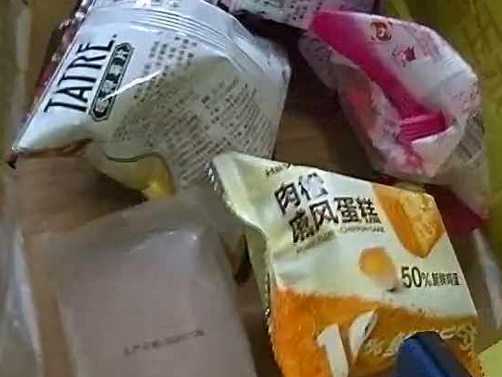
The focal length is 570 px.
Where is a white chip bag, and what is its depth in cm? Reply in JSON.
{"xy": [164, 77], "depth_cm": 19.9}
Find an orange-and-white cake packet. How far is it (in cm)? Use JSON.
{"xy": [357, 279], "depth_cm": 17.9}
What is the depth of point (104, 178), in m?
0.251
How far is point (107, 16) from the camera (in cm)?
21.1
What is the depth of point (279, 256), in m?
0.180
